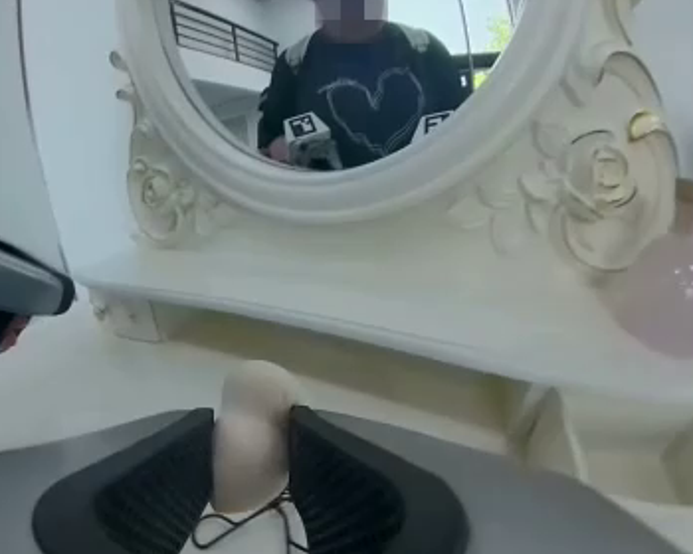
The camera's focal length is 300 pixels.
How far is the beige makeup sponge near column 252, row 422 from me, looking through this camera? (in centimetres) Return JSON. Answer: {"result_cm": 10.8}
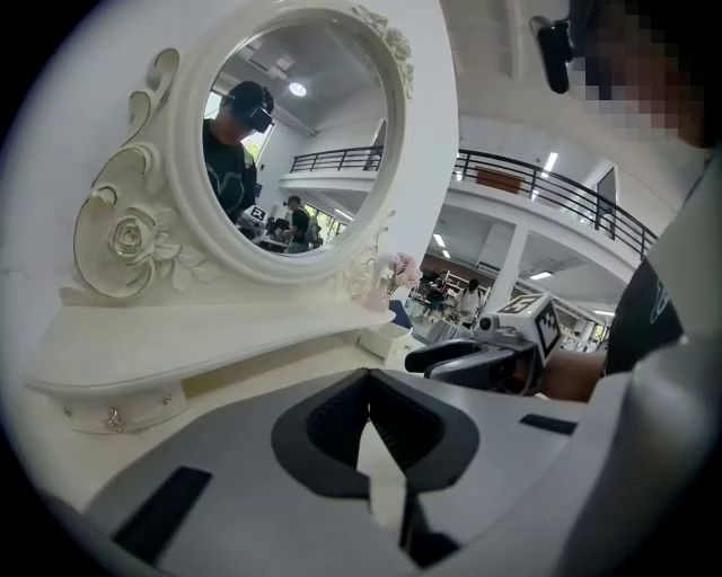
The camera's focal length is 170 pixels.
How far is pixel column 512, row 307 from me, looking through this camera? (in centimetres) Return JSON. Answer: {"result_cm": 18.9}
